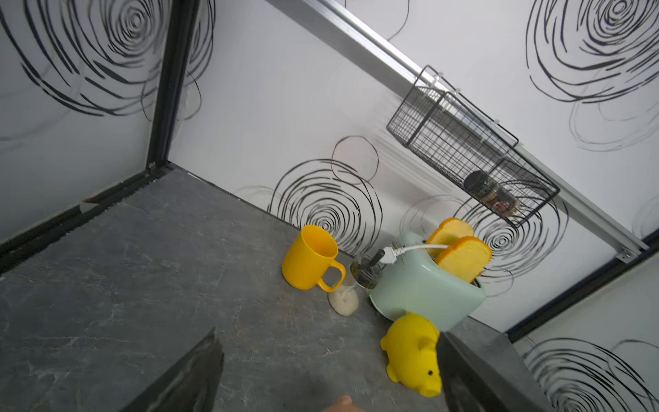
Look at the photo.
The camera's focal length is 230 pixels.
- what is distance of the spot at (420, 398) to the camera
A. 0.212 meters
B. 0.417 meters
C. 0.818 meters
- B
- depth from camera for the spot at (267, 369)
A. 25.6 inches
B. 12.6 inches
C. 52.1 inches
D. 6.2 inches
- B
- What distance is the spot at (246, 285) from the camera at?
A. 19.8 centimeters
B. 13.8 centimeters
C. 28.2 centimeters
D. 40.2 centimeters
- D
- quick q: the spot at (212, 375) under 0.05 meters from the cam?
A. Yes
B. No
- B
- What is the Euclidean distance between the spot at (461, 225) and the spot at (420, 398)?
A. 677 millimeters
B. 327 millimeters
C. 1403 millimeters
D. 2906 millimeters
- B
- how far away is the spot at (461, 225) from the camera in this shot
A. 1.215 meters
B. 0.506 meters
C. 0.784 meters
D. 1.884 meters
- B
